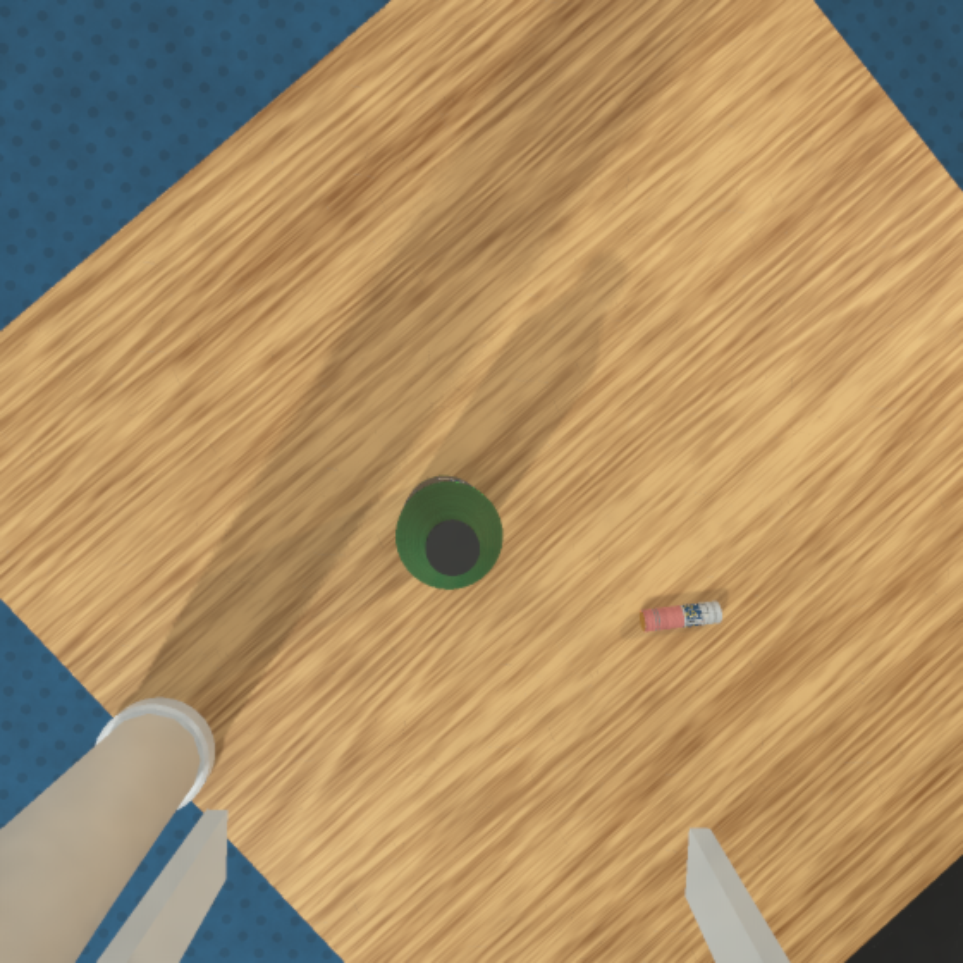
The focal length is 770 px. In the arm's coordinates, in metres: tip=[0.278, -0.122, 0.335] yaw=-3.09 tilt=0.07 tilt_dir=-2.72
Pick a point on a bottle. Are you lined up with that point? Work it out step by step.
Bottle: at (447, 537)
Spot straight below the gripper: (436, 566)
Offset right in the picture ≈ 0.005 m
Offset up in the picture ≈ 0.022 m
Picture right, in the arm's axes = (cos(yaw), sin(yaw)) = (cos(-3.09), sin(-3.09)) = (-0.999, -0.052)
Picture up, in the arm's axes = (-sin(yaw), cos(yaw)) = (0.052, -0.999)
Move = offset right · picture right + offset up · picture up = 0.005 · (-0.999, -0.052) + 0.022 · (0.052, -0.999) = (-0.004, -0.022) m
Goal = tip + move = (0.278, -0.122) + (-0.004, -0.022) = (0.274, -0.144) m
Distance to move = √((-0.004)² + (-0.022)²) = 0.022 m
Lined up (within 0.02 m)? 0.022 ≥ 0.02, so no
